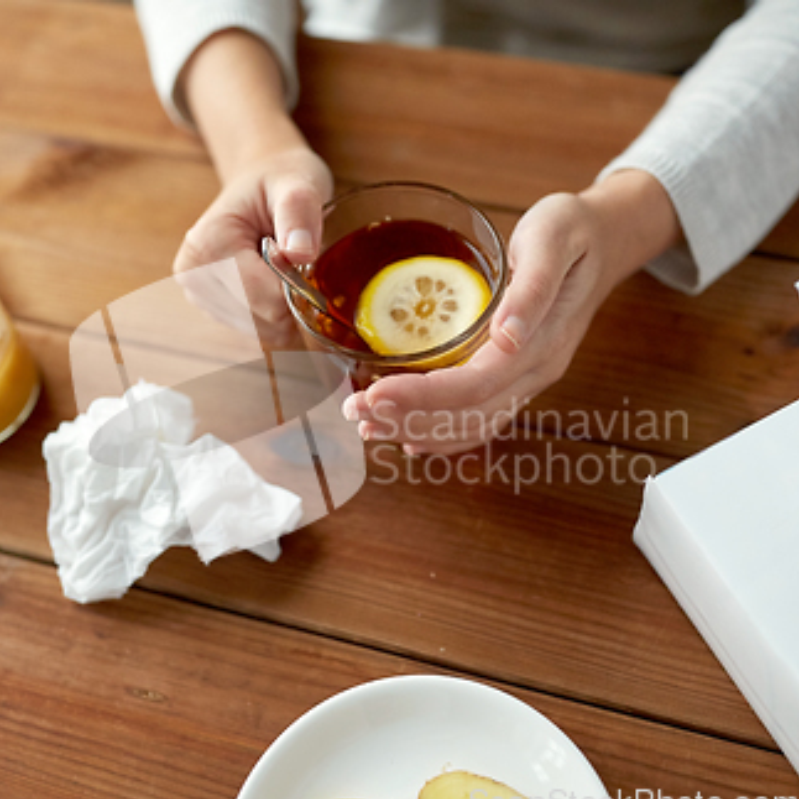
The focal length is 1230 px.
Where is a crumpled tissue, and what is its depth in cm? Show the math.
Pixel: (152, 493)
Edge pixels: (50, 491), (300, 500)
Span in the image = sqrt((300 - 50)**2 + (500 - 491)**2) = 250 px
Physical span ~ 10.5 cm
Depth = focal length * physical span / span in the image = 1230 * 10.5 / 250 = 51.7 cm
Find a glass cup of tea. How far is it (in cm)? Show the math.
Pixel: (399, 280)
Edge pixels: (295, 317), (503, 243)
Span in the image = sqrt((503 - 295)**2 + (317 - 243)**2) = 221 px
Physical span ~ 9.0 cm
Depth = focal length * physical span / span in the image = 1230 * 9.0 / 221 = 50.1 cm
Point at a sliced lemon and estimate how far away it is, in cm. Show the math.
Pixel: (419, 305)
Edge pixels: (354, 325), (486, 283)
Span in the image = sqrt((486 - 354)**2 + (325 - 283)**2) = 139 px
Physical span ~ 5.5 cm
Depth = focal length * physical span / span in the image = 1230 * 5.5 / 139 = 48.7 cm
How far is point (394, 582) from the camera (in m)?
0.51
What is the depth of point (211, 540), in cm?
50.8
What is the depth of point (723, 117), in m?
0.55
